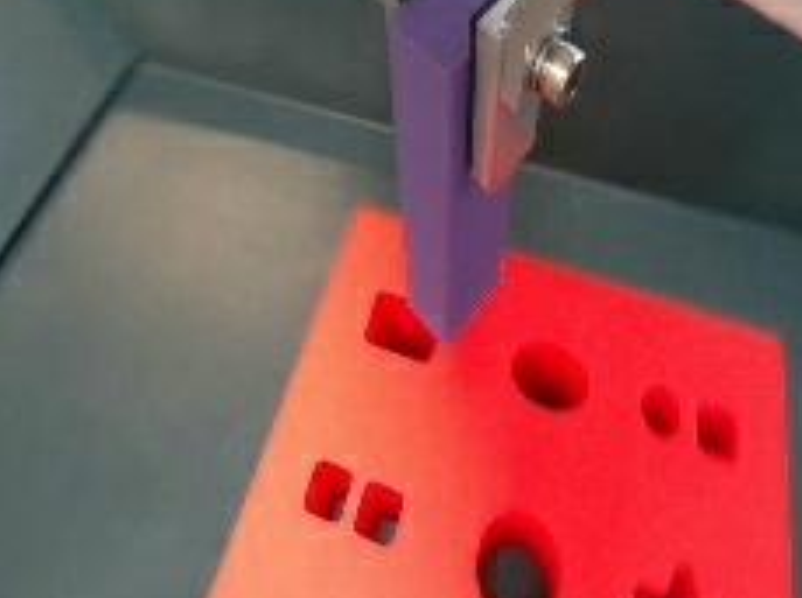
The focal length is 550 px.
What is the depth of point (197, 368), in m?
0.330
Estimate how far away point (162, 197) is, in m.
0.390
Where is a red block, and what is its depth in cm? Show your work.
Pixel: (590, 480)
Edge pixels: (267, 444), (786, 444)
Apparent size = 786 - 267 = 519 px
Actual size ≈ 23.9 cm
Depth = focal length × actual size / apparent size = 550 × 23.9 / 519 = 25.3 cm
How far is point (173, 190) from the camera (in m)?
0.392
